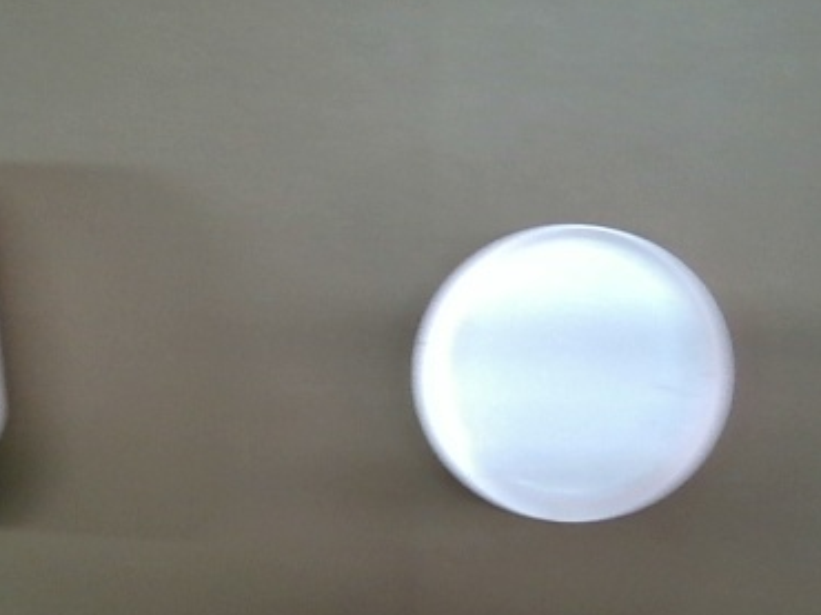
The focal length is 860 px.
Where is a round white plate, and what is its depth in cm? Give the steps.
Location: (571, 360)
Endpoints: (413, 372), (731, 372)
Size in the image = 731 - 413 = 318 px
Physical size: about 19.1 cm
Depth = focal length * physical size / size in the image = 860 * 19.1 / 318 = 51.7 cm
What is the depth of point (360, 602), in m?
0.608
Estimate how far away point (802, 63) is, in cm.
47.2
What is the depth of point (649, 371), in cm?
52.8
